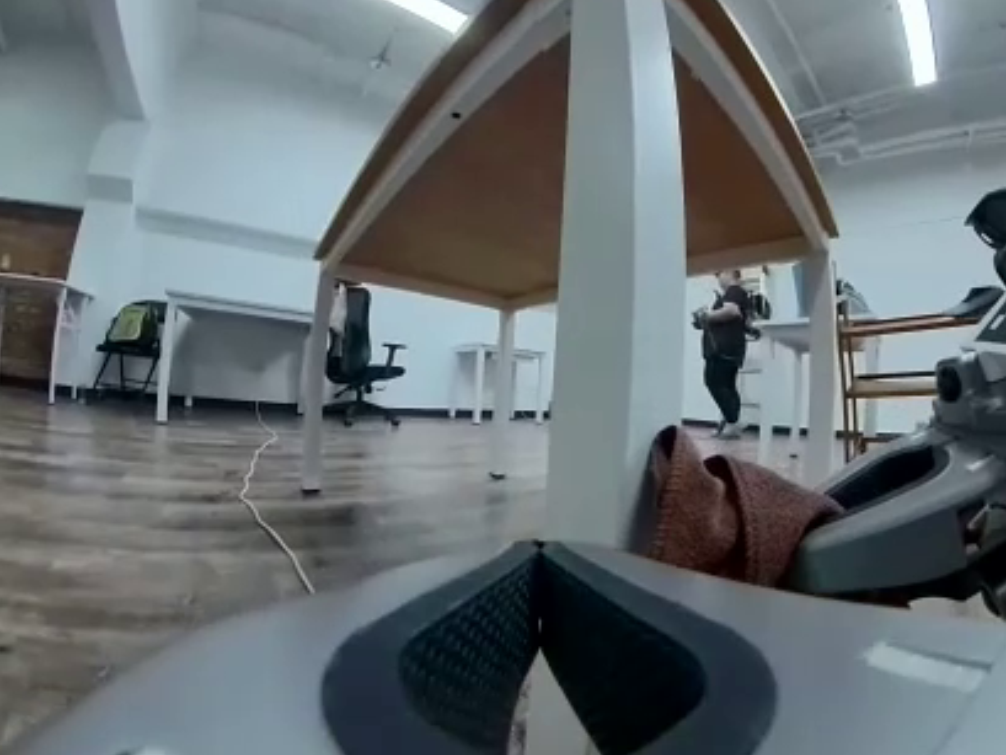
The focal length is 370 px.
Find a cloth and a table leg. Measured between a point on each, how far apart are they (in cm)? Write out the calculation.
Cloth: at (719, 510), depth ≈ 14.1 cm
Table leg: at (625, 232), depth ≈ 16.2 cm
Difference in the image plane ≈ 12.8 cm
Depth difference = 16.2 − 14.1 = 2.1 cm
Total distance = √(difference in the image plane² + depth difference²) = √(12.8² + 2.1²) = 13.0 cm
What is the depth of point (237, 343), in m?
2.477
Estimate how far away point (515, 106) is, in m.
0.436
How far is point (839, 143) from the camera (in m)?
2.642
